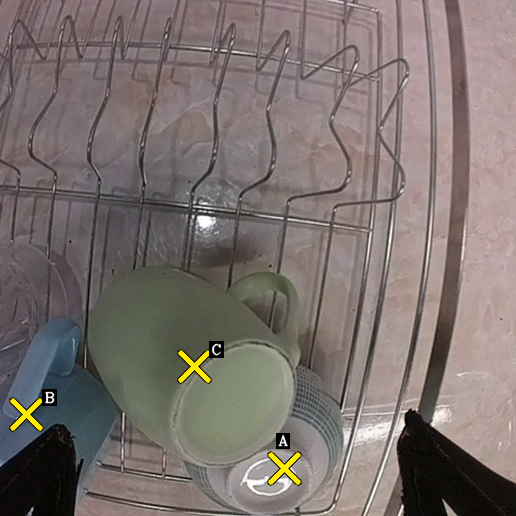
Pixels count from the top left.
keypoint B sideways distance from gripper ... Left by 10 cm
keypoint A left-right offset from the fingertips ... Right by 3 cm
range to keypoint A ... 18 cm
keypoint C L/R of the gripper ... Left
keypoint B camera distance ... 15 cm
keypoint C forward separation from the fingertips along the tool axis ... 4 cm
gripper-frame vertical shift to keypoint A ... Down by 9 cm
